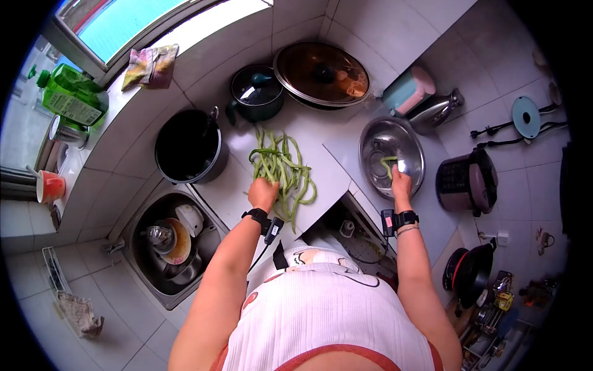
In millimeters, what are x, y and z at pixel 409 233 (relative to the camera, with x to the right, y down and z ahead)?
(291, 101, 371)

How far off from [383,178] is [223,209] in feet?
1.94

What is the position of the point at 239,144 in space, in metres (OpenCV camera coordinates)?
(-0.379, -0.373, 1.469)

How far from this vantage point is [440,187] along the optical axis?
617 millimetres

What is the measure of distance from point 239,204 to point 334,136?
0.43 m

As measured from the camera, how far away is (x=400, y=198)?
1.392 ft

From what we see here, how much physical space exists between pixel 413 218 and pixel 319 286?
11.96 inches

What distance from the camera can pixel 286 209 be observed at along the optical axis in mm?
602

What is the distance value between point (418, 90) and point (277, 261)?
0.69m

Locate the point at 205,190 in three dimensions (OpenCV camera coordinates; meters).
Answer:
(-0.285, -0.002, 0.630)

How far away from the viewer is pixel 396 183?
1.448 ft

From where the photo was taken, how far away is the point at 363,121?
0.74m

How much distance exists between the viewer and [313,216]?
0.65 meters

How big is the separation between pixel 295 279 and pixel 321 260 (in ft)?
0.59

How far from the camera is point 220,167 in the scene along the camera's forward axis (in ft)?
2.03

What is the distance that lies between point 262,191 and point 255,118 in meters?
0.28

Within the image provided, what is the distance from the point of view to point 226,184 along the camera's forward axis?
2.078 ft

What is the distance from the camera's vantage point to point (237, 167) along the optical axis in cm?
63.4
